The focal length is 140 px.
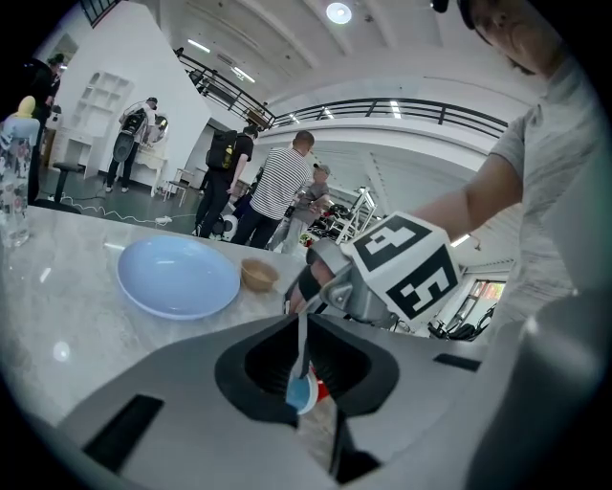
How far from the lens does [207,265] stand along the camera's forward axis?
324 mm

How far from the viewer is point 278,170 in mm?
1161

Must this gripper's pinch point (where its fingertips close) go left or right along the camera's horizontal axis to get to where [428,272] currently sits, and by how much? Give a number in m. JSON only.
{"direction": "right", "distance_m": 0.083}

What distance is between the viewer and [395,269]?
0.09 metres

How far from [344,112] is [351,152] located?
90.1 centimetres

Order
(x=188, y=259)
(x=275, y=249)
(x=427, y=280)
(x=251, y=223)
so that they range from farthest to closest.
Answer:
1. (x=275, y=249)
2. (x=251, y=223)
3. (x=188, y=259)
4. (x=427, y=280)

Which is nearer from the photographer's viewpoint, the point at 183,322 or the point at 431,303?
the point at 431,303

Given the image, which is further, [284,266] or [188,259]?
[284,266]

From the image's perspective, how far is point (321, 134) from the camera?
2.38 m

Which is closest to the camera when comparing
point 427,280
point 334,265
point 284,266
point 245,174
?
point 427,280

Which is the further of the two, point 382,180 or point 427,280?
point 382,180

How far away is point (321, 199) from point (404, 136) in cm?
144.1

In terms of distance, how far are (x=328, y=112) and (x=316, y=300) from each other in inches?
168.73

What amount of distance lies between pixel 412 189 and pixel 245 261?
3432 millimetres

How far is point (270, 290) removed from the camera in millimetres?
393

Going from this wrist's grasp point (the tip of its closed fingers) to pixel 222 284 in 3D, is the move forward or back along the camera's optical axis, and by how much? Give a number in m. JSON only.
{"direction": "forward", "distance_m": 0.186}

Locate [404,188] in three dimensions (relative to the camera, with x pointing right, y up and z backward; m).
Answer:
(2.183, 1.199, -2.698)

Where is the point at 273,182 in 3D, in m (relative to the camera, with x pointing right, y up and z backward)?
(-0.268, 0.527, -1.193)

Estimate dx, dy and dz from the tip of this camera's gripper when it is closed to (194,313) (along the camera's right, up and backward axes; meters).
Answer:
(-0.195, -0.067, -0.086)

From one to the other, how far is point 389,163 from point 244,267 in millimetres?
3033

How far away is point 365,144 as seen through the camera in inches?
71.82

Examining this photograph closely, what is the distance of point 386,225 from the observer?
0.385 ft

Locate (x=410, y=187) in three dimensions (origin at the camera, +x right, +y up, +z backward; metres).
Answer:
(2.207, 1.156, -2.502)

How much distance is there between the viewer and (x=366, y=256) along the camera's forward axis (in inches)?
4.27

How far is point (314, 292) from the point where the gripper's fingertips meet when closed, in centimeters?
2.5

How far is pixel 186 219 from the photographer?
2.04m

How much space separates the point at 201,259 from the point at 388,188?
391.8 centimetres
